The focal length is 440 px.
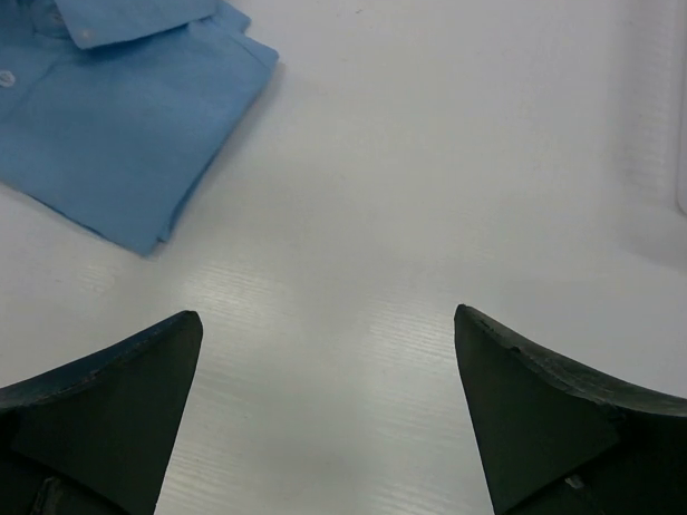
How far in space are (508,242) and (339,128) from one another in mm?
162

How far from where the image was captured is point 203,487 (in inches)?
11.50

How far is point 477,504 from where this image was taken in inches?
11.70

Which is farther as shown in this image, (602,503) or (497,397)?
(497,397)

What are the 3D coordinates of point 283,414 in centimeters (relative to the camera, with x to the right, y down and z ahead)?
(-4.2, 10.9, 30.6)

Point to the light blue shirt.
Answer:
(117, 126)

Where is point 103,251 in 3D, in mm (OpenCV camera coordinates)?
(-180, -5, 328)

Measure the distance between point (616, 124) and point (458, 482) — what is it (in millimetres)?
316

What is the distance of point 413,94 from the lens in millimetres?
370

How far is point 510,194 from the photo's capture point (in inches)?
13.89

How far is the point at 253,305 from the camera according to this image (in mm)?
323

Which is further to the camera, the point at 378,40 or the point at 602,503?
the point at 378,40

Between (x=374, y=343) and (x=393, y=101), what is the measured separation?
199 mm

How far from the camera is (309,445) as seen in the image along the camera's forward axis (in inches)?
11.88

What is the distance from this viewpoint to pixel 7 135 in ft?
1.119

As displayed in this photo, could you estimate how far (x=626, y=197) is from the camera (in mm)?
356

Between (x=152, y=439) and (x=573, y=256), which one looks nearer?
(x=152, y=439)

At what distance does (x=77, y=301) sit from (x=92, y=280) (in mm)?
18
